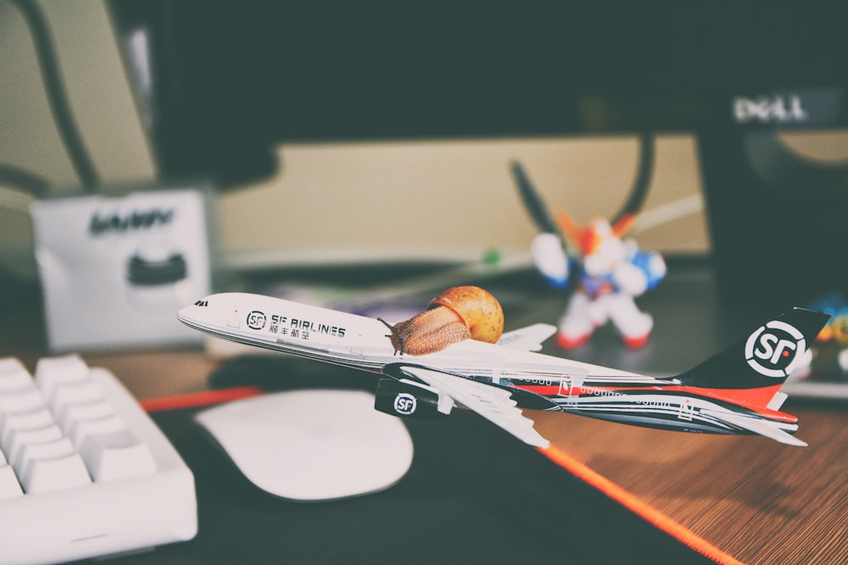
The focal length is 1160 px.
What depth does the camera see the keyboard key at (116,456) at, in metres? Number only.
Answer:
0.304
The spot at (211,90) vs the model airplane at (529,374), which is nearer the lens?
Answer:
model airplane at (529,374)
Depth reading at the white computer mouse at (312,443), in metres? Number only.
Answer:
0.329
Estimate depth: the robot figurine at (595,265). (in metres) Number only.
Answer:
0.372
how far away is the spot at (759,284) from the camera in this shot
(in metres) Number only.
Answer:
0.445
